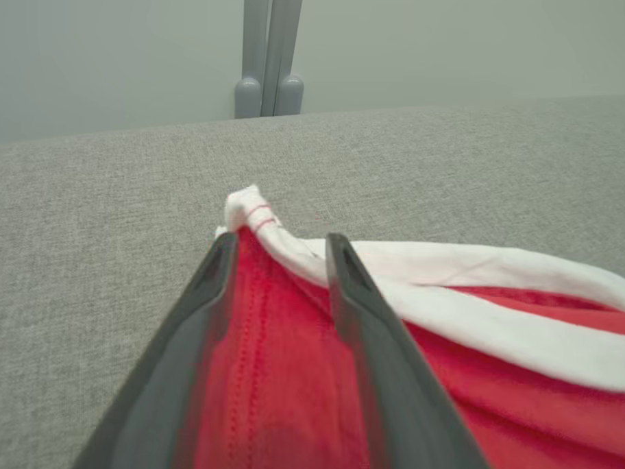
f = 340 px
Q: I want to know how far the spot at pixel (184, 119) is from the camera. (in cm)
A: About 48.5 cm.
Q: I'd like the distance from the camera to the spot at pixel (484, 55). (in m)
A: Close to 0.600 m.
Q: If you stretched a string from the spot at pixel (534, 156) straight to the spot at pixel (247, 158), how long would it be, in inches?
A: Best guess: 7.6 in.
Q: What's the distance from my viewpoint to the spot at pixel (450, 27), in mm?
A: About 530 mm from the camera.
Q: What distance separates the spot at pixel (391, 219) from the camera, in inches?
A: Approximately 6.8 in.
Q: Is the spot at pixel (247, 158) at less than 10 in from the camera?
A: yes
